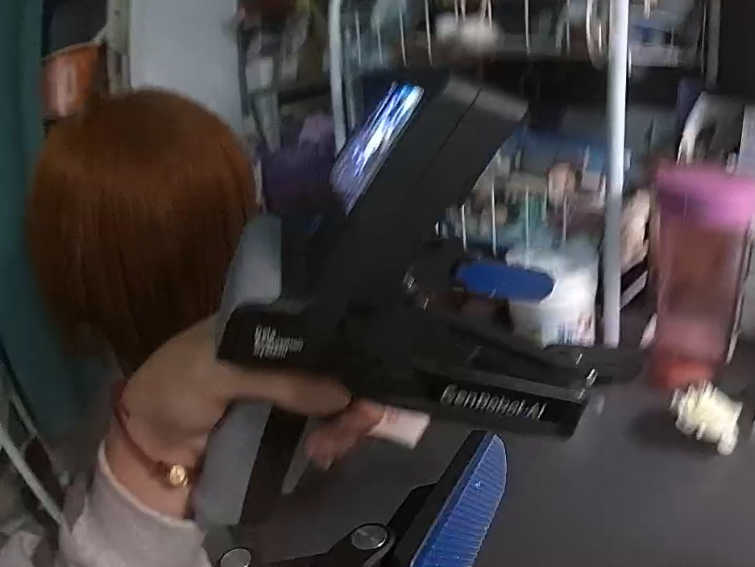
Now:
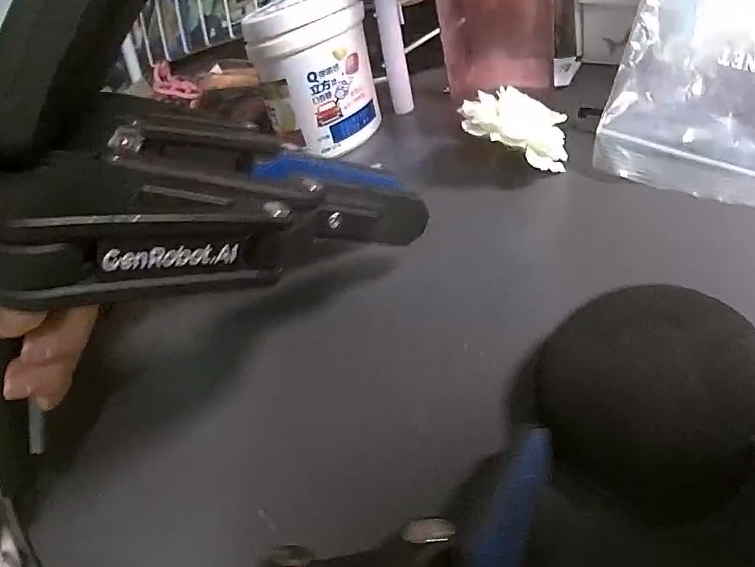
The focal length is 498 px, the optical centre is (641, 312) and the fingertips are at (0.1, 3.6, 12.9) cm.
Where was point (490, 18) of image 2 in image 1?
[691, 322]
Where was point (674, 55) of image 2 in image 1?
out of view
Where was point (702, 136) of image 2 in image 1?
out of view
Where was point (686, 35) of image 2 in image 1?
out of view
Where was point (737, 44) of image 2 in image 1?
out of view
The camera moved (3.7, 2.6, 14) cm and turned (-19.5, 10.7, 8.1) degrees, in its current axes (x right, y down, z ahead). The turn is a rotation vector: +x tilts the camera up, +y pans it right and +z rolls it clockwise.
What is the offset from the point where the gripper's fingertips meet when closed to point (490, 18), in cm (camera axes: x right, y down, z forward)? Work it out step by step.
Match in image 1: (691, 322)
Lens distortion: too large to triangulate
Estimated depth ≈ 19.4 cm
Right of the camera ≈ -7.0 cm
Down from the camera ≈ -13.6 cm
Offset = (right, down, depth) - fingertips = (-7.0, -13.6, 19.4) - (0.1, 3.6, 12.9) = (-7.1, -17.2, 6.5) cm
Is that point where the fingertips would close? no
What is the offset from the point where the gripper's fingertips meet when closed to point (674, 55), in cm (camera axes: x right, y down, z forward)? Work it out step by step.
Match in image 1: out of view, so can't triangulate
Estimated depth ≈ 21.6 cm
Right of the camera ≈ 1.6 cm
Down from the camera ≈ -12.4 cm
Offset = (right, down, depth) - fingertips = (1.6, -12.4, 21.6) - (0.1, 3.6, 12.9) = (1.5, -16.0, 8.7) cm
Is that point where the fingertips would close? no
